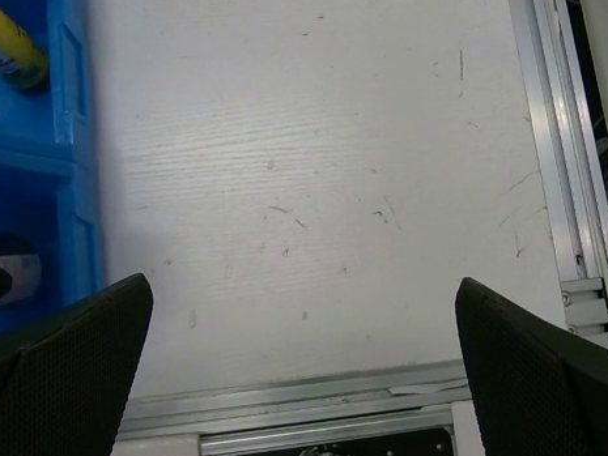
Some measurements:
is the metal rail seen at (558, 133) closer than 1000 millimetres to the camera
yes
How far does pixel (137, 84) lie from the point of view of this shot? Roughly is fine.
452 millimetres
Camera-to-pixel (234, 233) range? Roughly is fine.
432 millimetres
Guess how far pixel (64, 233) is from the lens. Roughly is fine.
378 millimetres
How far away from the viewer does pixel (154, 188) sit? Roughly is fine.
438 millimetres
